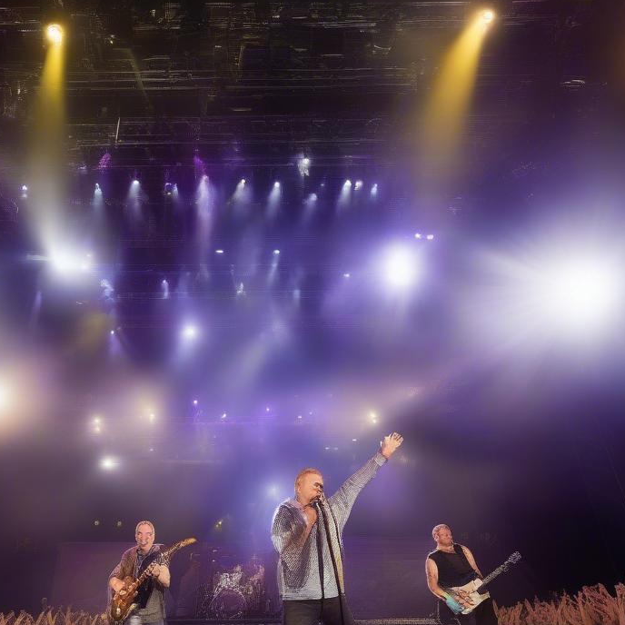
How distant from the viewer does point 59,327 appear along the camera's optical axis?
11210 millimetres

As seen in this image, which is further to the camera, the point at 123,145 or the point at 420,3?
the point at 123,145

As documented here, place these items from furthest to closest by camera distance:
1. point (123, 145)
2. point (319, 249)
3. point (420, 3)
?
point (319, 249) > point (123, 145) > point (420, 3)

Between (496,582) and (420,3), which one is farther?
(496,582)

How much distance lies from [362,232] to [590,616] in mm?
7679

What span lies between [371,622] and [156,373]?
7861 mm

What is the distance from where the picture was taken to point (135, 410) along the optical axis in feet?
40.4

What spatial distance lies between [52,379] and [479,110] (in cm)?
1105

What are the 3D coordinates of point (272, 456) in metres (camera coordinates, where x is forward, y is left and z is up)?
(13.17, 1.19, -4.13)

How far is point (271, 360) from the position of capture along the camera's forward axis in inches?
510

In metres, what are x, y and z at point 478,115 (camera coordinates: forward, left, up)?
(9.07, -2.90, 3.47)

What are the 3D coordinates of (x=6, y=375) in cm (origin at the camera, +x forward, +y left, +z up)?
(1030, 715, -148)

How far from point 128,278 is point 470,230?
781 centimetres

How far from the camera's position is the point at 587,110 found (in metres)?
8.40

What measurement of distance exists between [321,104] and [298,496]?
753 cm

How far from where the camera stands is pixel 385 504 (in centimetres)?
1324

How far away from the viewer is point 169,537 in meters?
12.3

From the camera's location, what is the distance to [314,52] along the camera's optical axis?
797 centimetres

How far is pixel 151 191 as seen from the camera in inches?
391

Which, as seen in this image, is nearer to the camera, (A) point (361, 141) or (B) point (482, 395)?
(A) point (361, 141)

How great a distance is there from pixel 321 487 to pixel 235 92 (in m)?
7.44

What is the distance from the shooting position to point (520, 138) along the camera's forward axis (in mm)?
9253

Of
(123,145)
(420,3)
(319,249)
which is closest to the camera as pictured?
(420,3)
